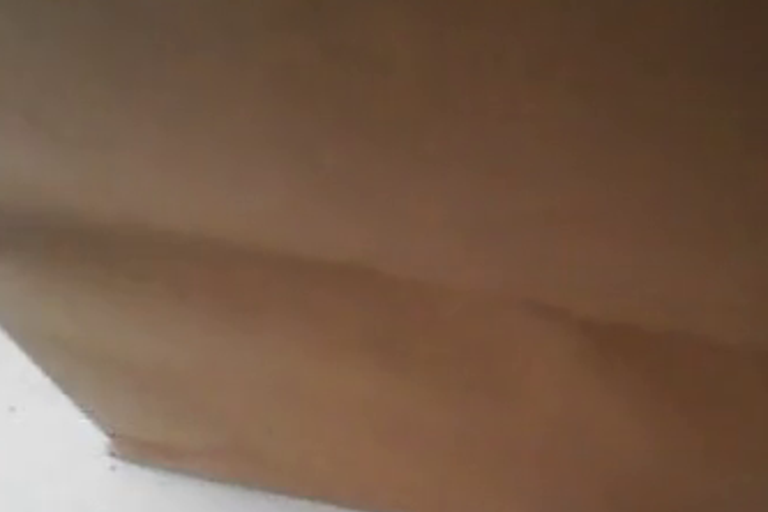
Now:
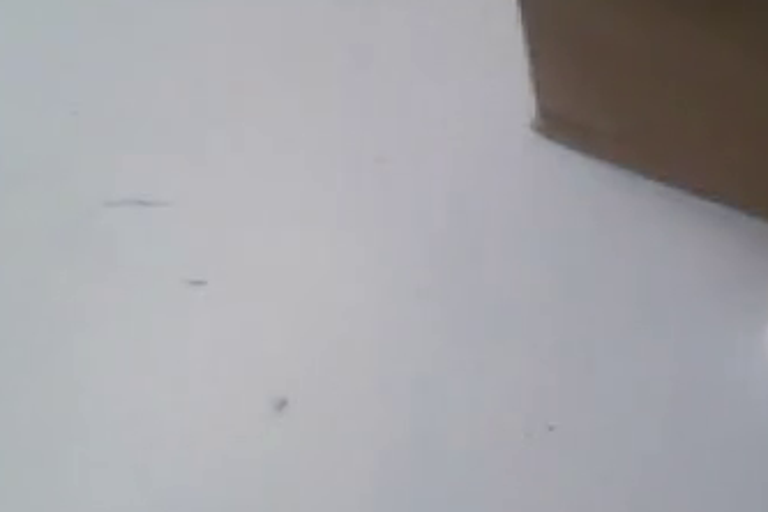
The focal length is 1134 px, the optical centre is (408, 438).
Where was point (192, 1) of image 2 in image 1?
out of view
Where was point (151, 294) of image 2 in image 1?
out of view
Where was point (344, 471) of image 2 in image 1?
out of view
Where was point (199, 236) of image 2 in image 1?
out of view
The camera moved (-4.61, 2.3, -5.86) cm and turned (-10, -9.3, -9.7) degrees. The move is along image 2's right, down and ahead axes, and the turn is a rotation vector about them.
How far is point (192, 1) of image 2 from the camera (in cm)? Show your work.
Same point in image 1: out of view, so can't triangulate
Depth by eye ≈ 26.8 cm
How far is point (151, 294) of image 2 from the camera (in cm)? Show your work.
Same point in image 1: out of view, so can't triangulate
Depth by eye ≈ 25.0 cm
